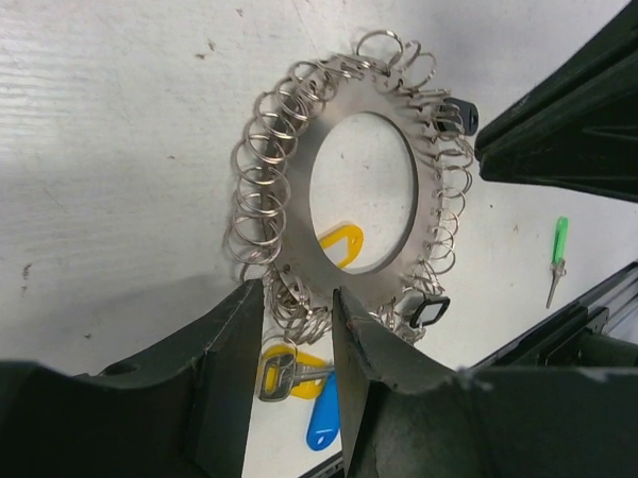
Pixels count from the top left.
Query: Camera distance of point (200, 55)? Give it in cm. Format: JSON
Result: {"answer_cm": 15.8}
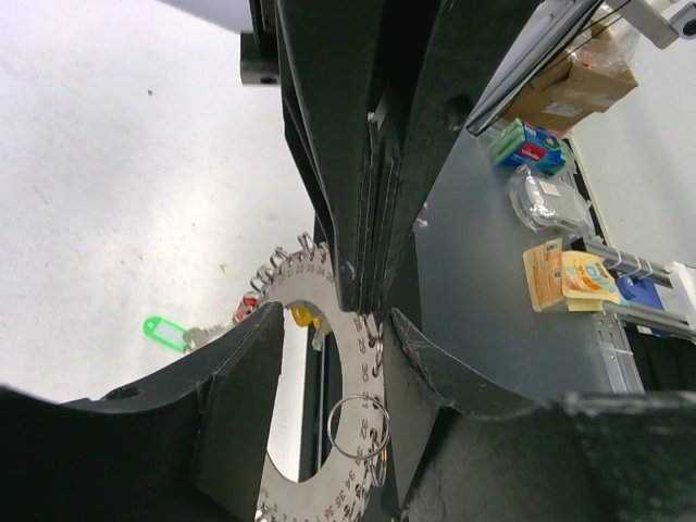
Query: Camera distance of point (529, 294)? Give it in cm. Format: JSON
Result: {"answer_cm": 70.7}
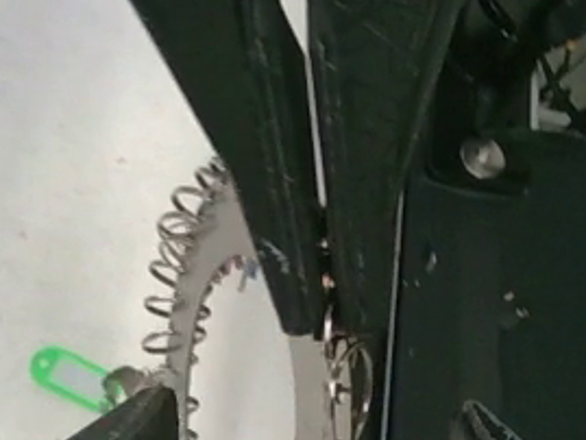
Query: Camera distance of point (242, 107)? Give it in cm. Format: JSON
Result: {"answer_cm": 13.8}
